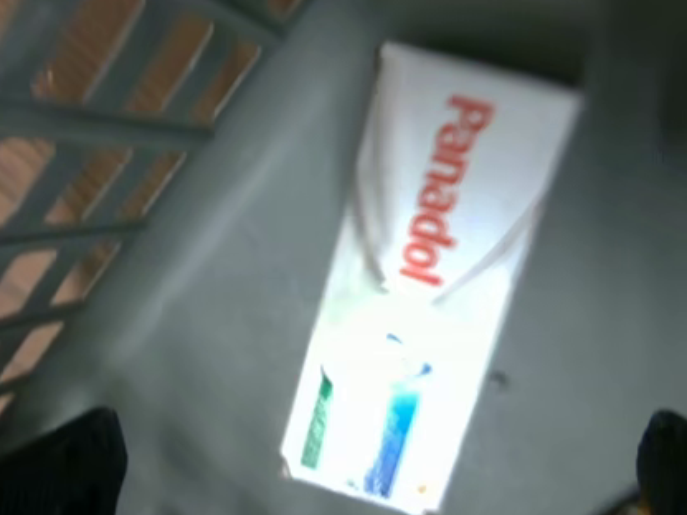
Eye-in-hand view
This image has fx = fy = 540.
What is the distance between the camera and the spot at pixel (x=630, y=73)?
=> It's about 13.6 cm away.
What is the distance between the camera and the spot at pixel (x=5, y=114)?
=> It's about 9.7 cm away.
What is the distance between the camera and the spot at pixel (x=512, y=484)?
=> It's about 16.9 cm away.
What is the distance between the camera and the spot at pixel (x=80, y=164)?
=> It's about 12.3 cm away.
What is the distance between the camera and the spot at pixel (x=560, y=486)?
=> It's about 16.4 cm away.
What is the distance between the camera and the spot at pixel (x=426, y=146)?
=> It's about 12.9 cm away.
